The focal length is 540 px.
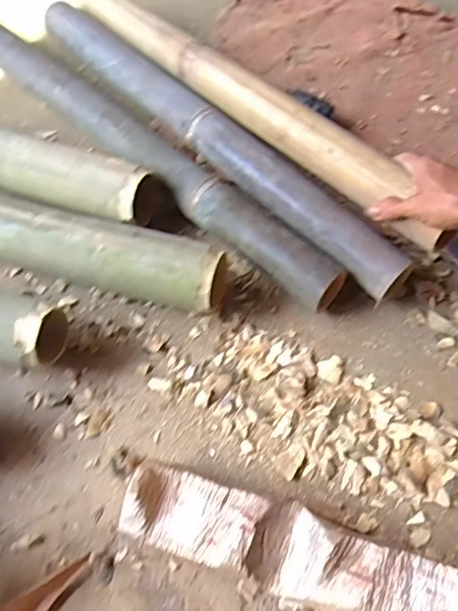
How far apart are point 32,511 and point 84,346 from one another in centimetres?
16.8

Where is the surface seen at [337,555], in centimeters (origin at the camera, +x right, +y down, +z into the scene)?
(8.7, 20.1, 43.5)

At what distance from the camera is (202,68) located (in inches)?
26.44

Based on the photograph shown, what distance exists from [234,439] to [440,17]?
28.18 inches

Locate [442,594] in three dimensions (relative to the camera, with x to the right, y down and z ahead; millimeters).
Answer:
(171, 230, 431)

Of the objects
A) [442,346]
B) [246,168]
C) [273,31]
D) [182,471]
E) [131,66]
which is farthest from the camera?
[273,31]

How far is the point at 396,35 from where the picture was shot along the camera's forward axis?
2.648 ft

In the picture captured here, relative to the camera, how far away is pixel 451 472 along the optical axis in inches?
20.14

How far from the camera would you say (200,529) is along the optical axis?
0.46m

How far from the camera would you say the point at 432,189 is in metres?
0.49

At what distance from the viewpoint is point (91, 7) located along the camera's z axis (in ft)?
2.54

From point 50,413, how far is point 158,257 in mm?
194

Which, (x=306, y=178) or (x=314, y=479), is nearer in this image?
(x=314, y=479)

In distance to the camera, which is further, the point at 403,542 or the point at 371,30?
the point at 371,30

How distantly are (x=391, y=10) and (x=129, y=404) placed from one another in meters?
0.71

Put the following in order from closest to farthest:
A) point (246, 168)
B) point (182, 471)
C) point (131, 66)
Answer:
point (182, 471) < point (246, 168) < point (131, 66)

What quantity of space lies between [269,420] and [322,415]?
0.05m

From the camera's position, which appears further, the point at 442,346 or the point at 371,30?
the point at 371,30

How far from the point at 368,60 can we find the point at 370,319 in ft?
1.37

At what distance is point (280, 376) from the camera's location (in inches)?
22.21

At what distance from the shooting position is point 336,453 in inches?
20.56

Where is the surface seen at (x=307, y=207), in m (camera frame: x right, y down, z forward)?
(0.089, -0.110, 0.601)

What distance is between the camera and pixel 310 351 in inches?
22.71
